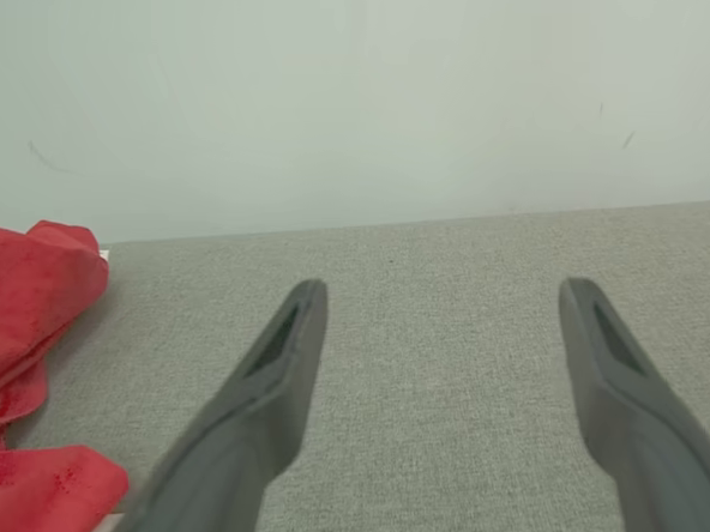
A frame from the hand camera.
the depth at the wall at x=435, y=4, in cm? about 49.9 cm
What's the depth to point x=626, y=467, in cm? about 7.2 cm
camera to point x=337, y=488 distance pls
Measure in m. about 0.240 m
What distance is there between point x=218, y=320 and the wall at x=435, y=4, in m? about 0.335 m
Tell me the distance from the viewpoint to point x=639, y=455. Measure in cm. about 6.8 cm
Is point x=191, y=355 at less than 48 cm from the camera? yes
